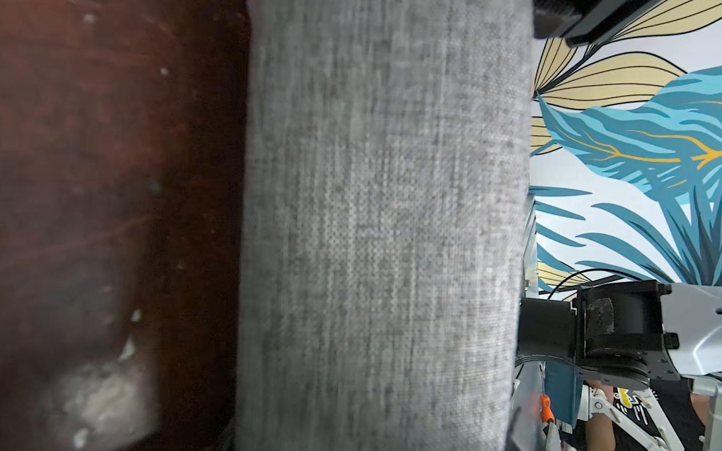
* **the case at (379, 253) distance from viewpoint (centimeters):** 6.0
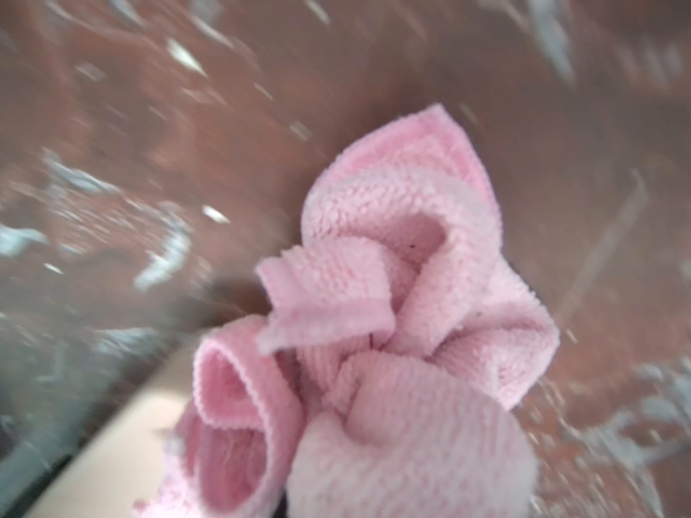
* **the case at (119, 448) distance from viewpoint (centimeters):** 10.1
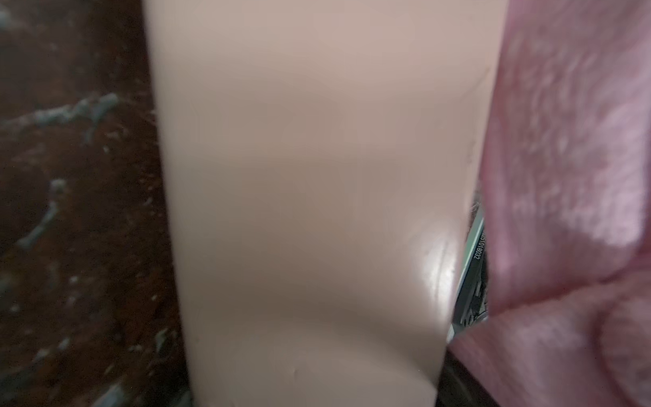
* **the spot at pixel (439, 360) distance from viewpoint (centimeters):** 7.3
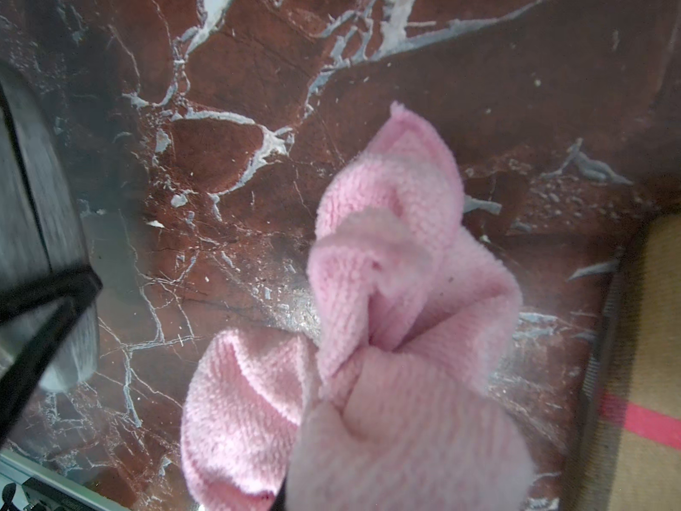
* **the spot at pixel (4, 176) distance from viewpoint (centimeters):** 11.6
